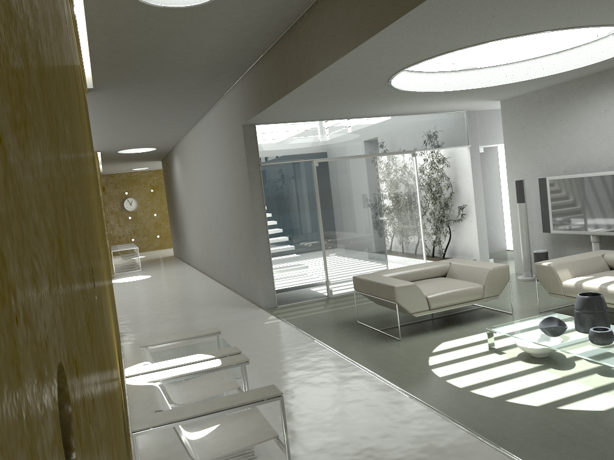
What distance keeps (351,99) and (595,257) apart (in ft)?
10.9

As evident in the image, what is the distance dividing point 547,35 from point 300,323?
4.29 meters

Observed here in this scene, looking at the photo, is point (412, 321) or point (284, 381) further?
point (412, 321)

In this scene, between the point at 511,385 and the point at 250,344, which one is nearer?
the point at 511,385

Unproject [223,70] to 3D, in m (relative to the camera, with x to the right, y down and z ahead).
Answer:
(-1.07, -2.04, 6.82)

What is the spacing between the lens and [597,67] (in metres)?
6.28

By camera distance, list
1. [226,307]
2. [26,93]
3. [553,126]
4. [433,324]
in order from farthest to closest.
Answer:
[226,307] → [553,126] → [433,324] → [26,93]

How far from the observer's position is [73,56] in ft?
8.88

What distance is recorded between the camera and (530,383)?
13.2 feet

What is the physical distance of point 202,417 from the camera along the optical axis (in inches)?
96.9

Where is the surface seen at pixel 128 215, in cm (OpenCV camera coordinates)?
(-722, -59, 2144)

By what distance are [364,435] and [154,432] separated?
1.57 m

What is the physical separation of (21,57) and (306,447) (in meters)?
3.32

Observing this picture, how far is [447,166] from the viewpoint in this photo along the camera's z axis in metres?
9.15

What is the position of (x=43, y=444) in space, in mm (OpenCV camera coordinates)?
(-164, 133, 330)

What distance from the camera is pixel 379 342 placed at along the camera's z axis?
18.0 ft

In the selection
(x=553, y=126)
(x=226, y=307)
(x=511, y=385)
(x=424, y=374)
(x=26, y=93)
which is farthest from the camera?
(x=226, y=307)

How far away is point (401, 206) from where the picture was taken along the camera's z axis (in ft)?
28.1

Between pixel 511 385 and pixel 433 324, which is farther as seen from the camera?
pixel 433 324

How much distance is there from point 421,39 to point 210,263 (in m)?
8.43

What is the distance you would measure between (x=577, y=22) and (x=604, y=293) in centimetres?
253

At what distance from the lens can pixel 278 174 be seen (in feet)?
25.8

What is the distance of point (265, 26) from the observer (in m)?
5.23
